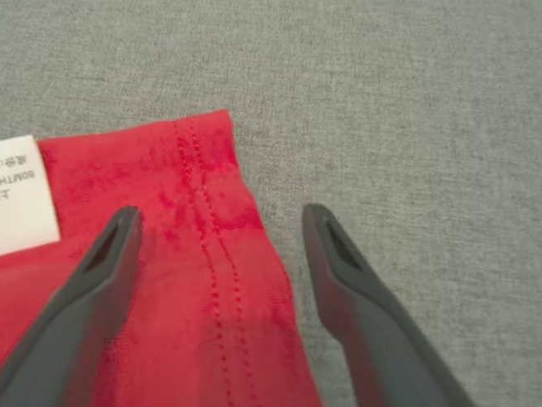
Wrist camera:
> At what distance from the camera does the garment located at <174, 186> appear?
roughly 133 mm
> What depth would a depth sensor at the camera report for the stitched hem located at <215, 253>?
roughly 122 mm
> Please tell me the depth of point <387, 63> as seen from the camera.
roughly 179 mm
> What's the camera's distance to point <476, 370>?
roughly 133 mm
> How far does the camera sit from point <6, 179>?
roughly 118 mm
